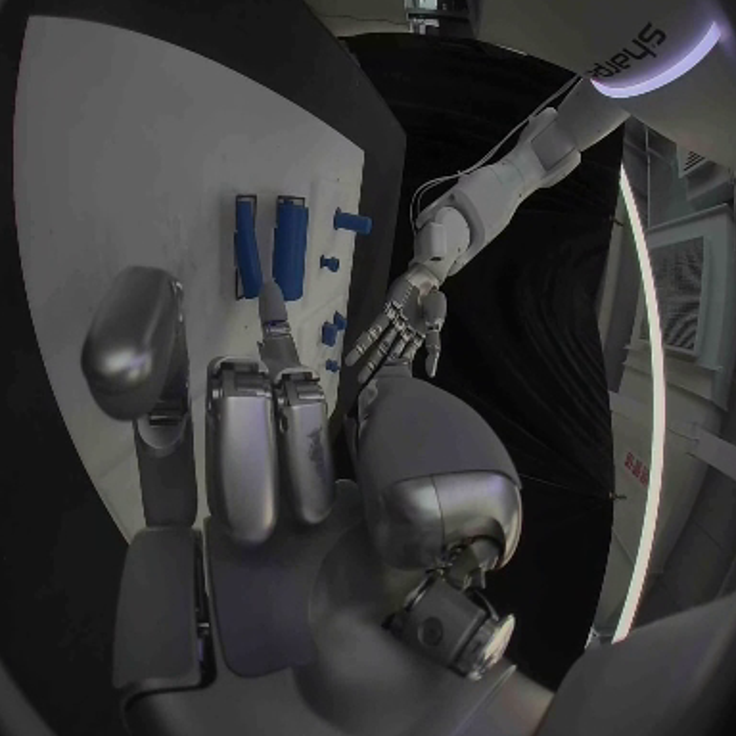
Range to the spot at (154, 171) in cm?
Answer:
Approximately 7.9 centimeters.
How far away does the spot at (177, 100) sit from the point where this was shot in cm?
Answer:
Roughly 7.5 centimeters.
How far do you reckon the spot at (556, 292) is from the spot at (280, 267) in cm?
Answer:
~113.7 centimeters
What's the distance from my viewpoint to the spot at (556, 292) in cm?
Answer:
Close to 90.7 centimeters.
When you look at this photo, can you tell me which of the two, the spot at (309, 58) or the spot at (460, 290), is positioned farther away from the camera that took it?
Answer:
The spot at (460, 290) is further away.
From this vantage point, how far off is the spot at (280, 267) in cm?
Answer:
17.5 centimeters, roughly.
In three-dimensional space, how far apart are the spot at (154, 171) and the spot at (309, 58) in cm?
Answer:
About 17.1 centimeters apart.
